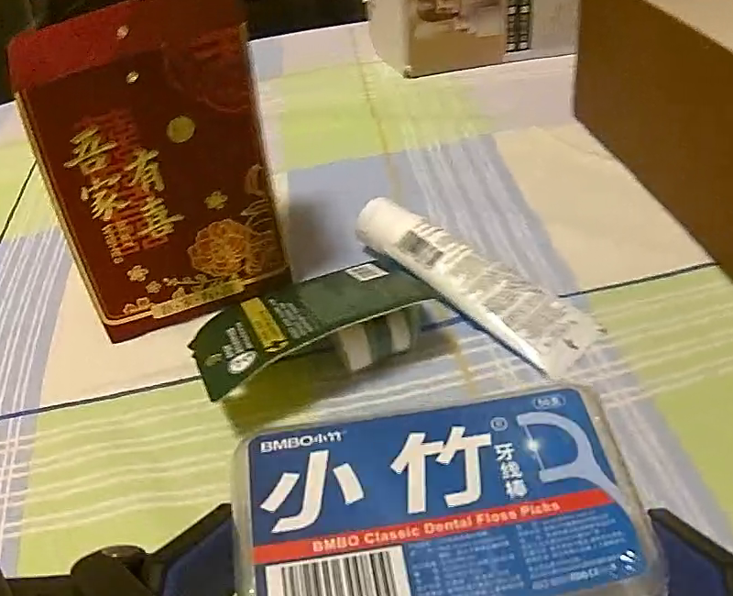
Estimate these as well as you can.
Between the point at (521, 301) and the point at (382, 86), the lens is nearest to the point at (521, 301).
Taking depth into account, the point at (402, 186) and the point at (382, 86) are 6.5 inches apart.
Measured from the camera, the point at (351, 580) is 4.7 inches away.
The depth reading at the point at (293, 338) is 11.8 inches.
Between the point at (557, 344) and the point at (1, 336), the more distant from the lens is the point at (1, 336).
